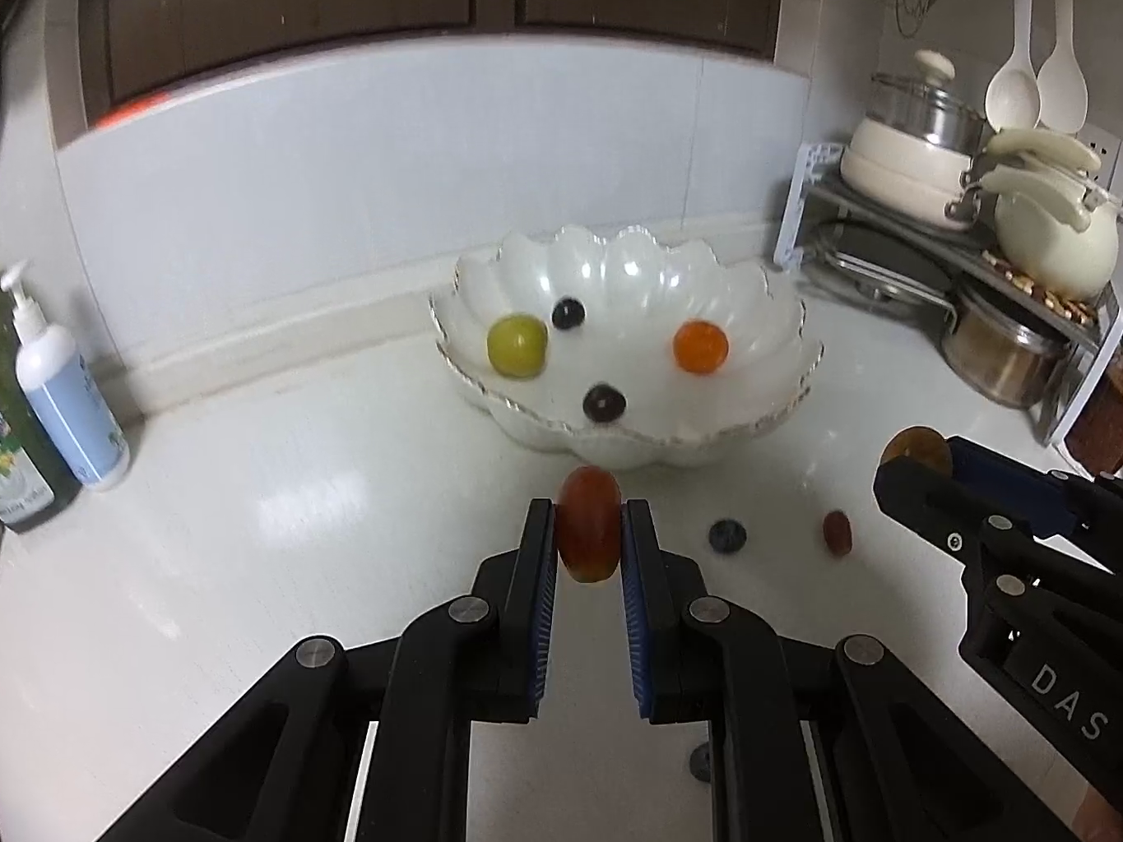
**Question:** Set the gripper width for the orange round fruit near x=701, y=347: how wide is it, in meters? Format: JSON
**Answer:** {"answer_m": 0.045}

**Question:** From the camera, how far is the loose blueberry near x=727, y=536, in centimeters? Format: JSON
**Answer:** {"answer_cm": 27.7}

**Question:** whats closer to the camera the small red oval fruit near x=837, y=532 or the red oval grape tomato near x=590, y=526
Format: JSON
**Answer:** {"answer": "red oval grape tomato"}

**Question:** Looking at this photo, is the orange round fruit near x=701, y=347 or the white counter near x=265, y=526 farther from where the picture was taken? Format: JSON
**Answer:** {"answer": "orange round fruit"}

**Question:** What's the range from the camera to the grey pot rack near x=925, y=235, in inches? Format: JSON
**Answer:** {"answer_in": 16.1}

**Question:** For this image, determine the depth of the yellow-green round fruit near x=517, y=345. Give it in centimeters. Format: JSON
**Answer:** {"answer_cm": 35.9}

